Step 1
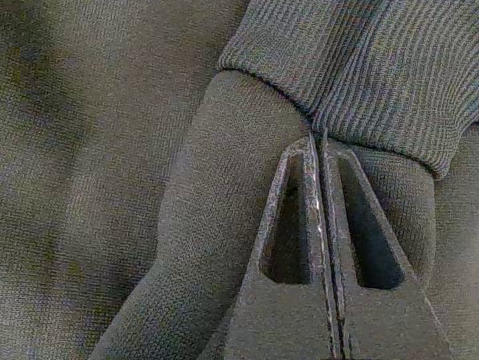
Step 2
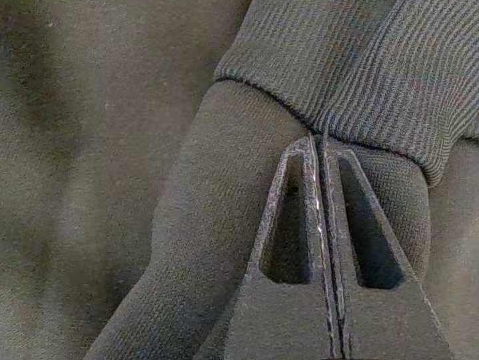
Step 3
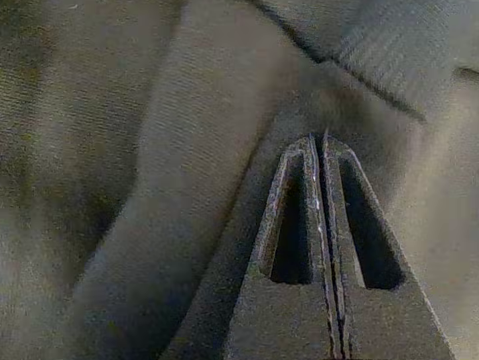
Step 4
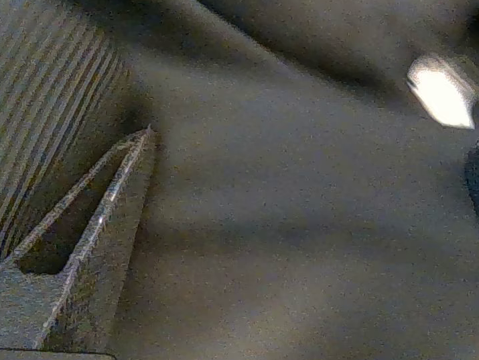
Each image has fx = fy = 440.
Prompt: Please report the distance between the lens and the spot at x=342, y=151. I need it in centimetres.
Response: around 14.3 cm

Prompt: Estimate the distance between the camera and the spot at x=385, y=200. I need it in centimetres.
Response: around 14.3 cm

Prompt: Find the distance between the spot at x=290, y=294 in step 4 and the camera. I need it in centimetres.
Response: around 13.9 cm

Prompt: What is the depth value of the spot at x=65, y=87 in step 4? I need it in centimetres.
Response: around 11.9 cm

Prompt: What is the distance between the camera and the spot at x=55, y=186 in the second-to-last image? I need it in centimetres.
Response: around 12.7 cm

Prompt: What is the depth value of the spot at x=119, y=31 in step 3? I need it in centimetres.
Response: around 13.0 cm

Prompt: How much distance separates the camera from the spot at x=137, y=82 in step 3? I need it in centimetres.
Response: around 12.9 cm

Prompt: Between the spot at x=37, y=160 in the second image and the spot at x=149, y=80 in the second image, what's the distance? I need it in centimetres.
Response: around 4.2 cm

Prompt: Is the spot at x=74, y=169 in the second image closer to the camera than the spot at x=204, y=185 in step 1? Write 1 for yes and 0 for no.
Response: 0

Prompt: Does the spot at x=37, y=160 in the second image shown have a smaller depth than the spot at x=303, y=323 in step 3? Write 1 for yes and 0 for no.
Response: 0

